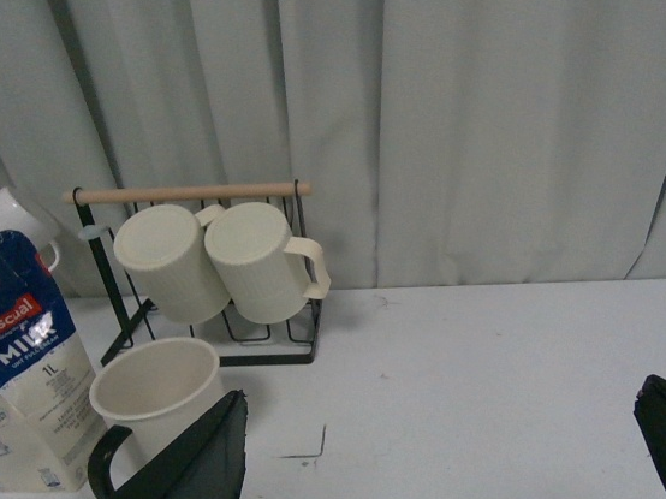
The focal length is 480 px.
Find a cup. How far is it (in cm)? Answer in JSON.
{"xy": [152, 394], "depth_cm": 41.6}
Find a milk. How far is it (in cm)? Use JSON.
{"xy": [40, 381], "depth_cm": 34.2}
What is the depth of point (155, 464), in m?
0.076
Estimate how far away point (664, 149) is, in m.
0.516
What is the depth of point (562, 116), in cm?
50.0
